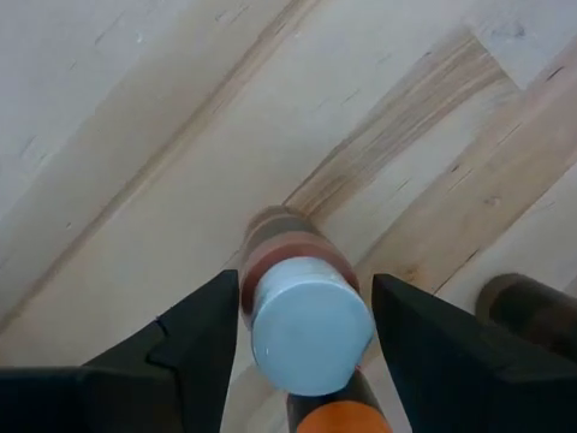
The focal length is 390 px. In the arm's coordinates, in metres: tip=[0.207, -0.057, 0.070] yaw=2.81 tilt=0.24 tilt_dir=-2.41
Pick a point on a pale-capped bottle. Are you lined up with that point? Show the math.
Pale-capped bottle: pixel (297, 314)
Spot straight below the gripper: (307, 288)
Offset right in the image ≈ -0.008 m
Offset up in the image ≈ 0.002 m
Image right, in the arm's axes = (cos(yaw), sin(yaw)) = (cos(2.81), sin(2.81)) = (-0.946, 0.326)
Image up, in the arm's axes = (-sin(yaw), cos(yaw)) = (-0.326, -0.946)
Move = offset right · image right + offset up · image up = -0.008 · (-0.946, 0.326) + 0.002 · (-0.326, -0.946) = (0.007, -0.005) m
Goal = tip + move = (0.207, -0.057) + (0.007, -0.005) = (0.214, -0.062) m
Distance to move = √(0.007² + (-0.005)²) = 0.009 m
Lined up (within 0.02 m)? 0.009 < 0.02, so yes
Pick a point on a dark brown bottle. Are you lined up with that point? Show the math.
Dark brown bottle: pixel (557, 319)
Spot straight below the gripper: (307, 288)
Offset right in the image ≈ 0.100 m
Offset up in the image ≈ -0.024 m
Image right, in the arm's axes = (cos(yaw), sin(yaw)) = (cos(2.81), sin(2.81)) = (-0.946, 0.326)
Image up, in the arm's axes = (-sin(yaw), cos(yaw)) = (-0.326, -0.946)
Move = offset right · image right + offset up · image up = 0.100 · (-0.946, 0.326) + (-0.024) · (-0.326, -0.946) = (-0.087, 0.055) m
Goal = tip + move = (0.207, -0.057) + (-0.087, 0.055) = (0.120, -0.002) m
Distance to move = √((-0.087)² + 0.055²) = 0.103 m
Lined up (within 0.02 m)? 0.103 ≥ 0.02, so no
